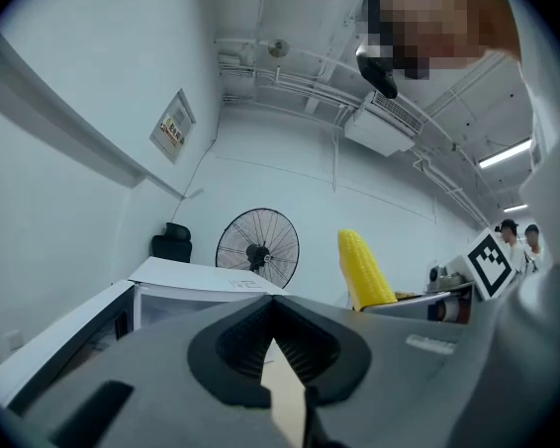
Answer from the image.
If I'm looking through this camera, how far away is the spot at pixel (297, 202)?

183.4 cm.

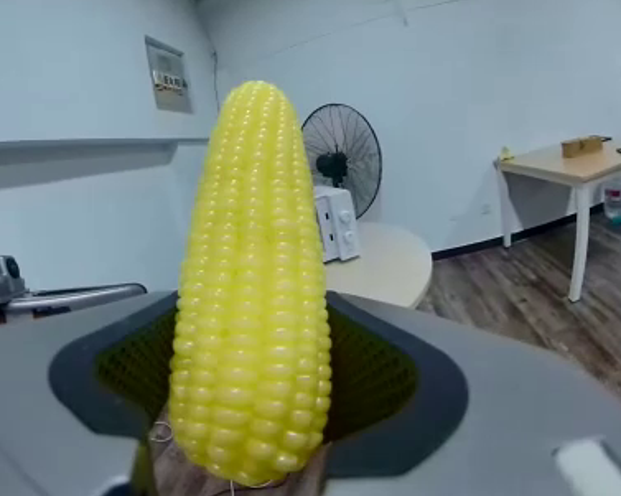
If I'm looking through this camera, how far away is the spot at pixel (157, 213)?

137.4 cm.

